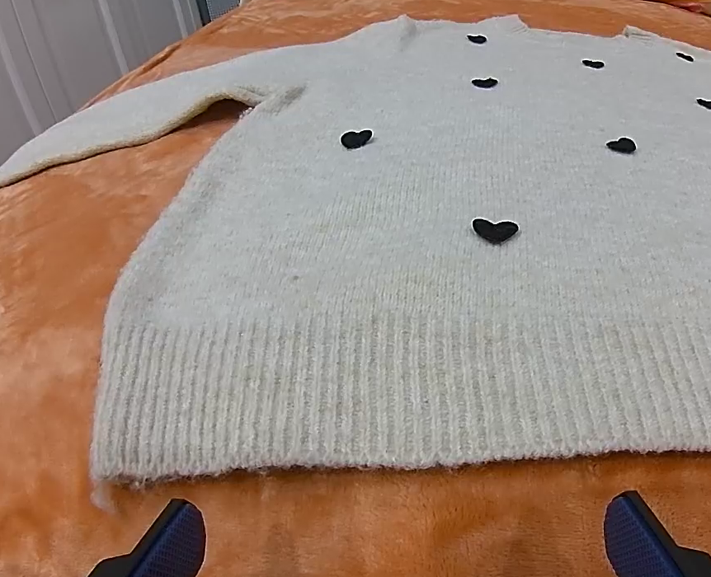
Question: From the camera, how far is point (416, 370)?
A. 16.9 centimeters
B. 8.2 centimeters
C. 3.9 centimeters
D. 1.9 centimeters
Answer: A

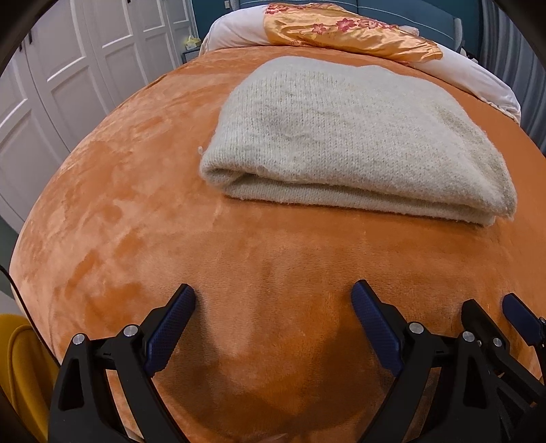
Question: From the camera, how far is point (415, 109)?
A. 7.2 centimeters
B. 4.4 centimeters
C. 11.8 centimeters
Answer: C

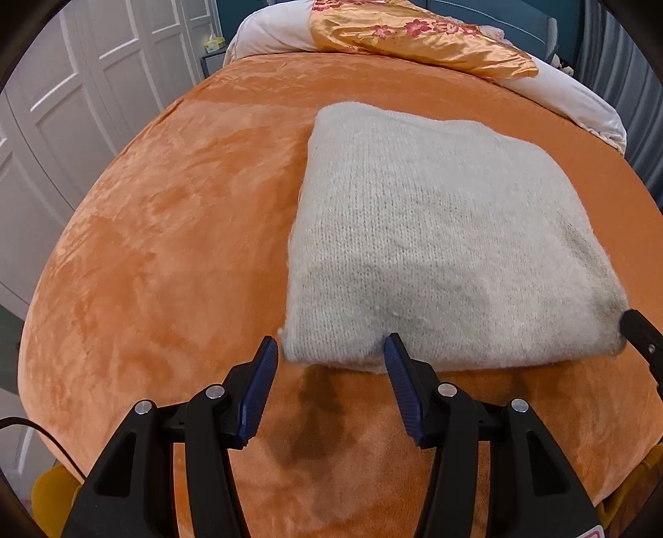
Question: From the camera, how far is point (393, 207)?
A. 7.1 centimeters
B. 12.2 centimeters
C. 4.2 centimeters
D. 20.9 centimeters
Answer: B

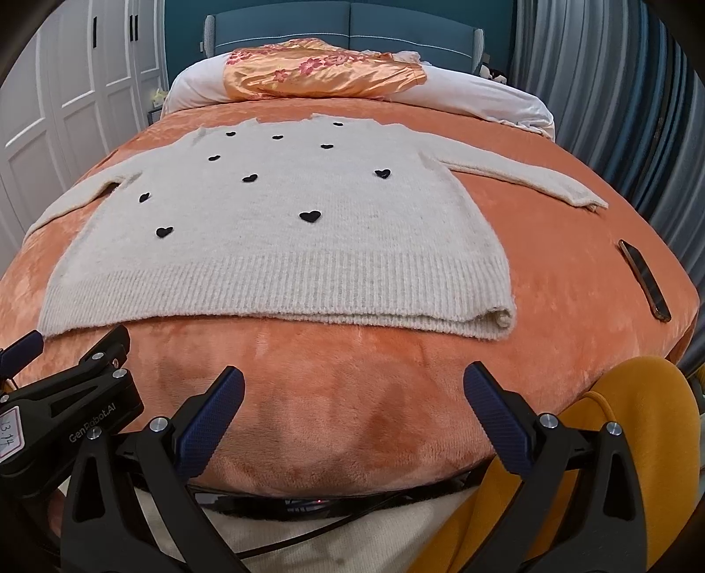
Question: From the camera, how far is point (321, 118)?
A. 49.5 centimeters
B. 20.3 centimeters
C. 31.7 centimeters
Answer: A

